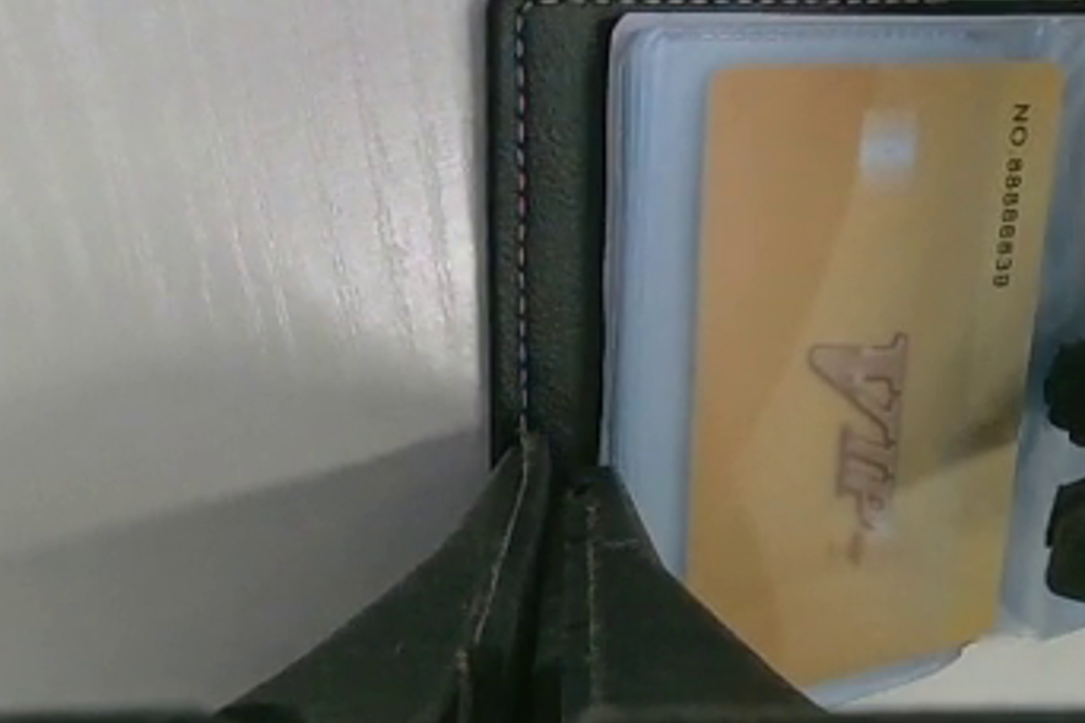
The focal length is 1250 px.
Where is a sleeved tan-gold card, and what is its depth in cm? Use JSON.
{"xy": [877, 195], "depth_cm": 15.6}
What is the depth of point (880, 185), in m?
0.156
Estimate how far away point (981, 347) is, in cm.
17.0
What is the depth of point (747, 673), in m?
0.084
